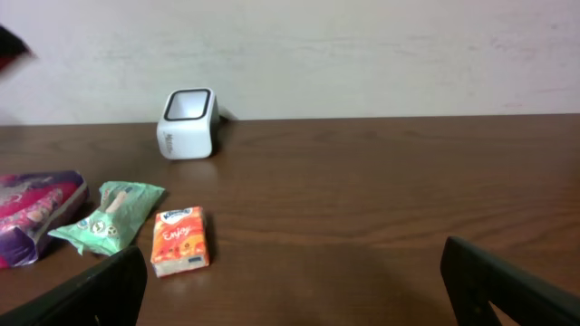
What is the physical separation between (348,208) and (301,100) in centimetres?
29.9

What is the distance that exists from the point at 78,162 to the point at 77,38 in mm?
255

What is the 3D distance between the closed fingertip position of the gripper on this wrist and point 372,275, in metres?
0.217

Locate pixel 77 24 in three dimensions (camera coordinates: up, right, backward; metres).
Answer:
(0.264, -0.404, -0.560)

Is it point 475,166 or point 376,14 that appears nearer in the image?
point 475,166

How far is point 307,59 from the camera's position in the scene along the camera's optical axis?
55.5 cm

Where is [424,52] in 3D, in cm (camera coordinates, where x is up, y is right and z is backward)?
(19.9, 24.9, -53.0)

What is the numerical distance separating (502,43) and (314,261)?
1.681 feet

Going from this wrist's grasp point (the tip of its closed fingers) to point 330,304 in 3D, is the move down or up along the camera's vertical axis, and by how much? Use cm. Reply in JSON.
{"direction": "down", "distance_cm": 9.2}

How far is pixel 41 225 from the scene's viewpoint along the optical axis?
0.313 meters

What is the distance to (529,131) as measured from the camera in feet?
1.655

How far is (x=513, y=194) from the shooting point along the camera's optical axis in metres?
0.367

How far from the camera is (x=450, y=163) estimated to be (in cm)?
43.7

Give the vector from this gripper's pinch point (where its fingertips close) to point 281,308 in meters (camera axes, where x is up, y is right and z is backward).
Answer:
(-0.095, -0.005, -0.165)

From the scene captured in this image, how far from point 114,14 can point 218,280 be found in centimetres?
53.4

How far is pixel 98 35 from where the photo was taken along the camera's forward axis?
22.31 inches

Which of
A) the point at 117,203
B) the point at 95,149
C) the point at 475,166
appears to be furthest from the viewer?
the point at 95,149

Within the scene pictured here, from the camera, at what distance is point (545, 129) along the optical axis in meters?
0.510

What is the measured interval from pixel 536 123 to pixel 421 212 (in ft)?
1.204

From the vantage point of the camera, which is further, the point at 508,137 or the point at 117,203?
the point at 508,137

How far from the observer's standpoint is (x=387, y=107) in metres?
0.589

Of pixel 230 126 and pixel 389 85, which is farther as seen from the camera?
pixel 230 126

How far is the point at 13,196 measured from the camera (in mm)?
326

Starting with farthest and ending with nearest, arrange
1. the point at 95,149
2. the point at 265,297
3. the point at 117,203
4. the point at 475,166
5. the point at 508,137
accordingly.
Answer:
the point at 95,149 → the point at 508,137 → the point at 475,166 → the point at 117,203 → the point at 265,297

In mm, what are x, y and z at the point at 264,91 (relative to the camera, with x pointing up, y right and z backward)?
(143, -47, -594)

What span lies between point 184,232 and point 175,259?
0.031 m

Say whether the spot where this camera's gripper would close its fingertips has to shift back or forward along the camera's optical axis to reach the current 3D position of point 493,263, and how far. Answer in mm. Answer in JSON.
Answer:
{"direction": "back", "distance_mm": 22}
